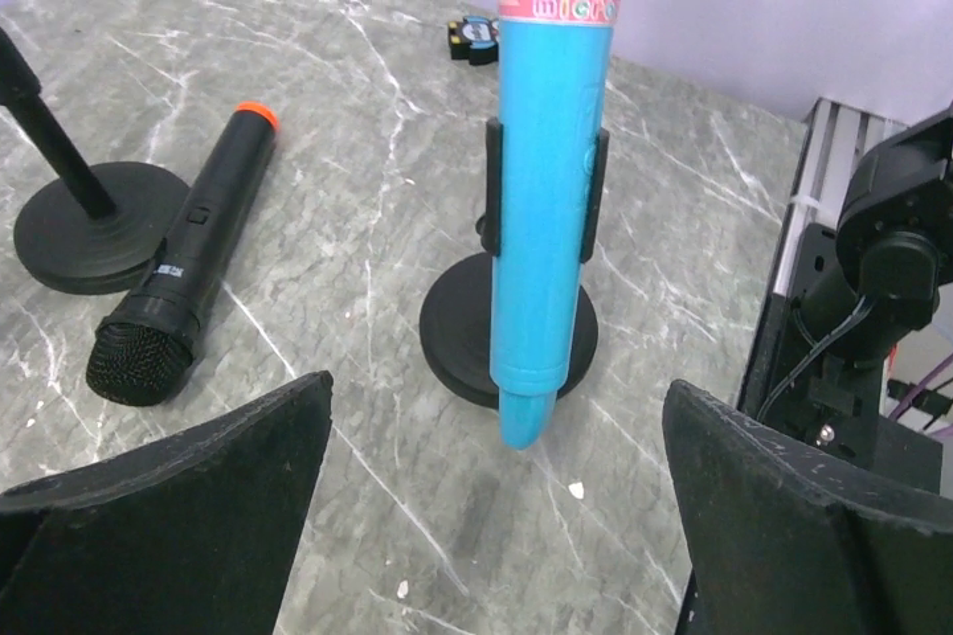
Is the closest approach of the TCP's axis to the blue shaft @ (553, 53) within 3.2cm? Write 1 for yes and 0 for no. 0
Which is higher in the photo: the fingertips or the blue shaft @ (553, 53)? The blue shaft @ (553, 53)
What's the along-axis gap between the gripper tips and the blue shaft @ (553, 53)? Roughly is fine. Approx. 0.09m
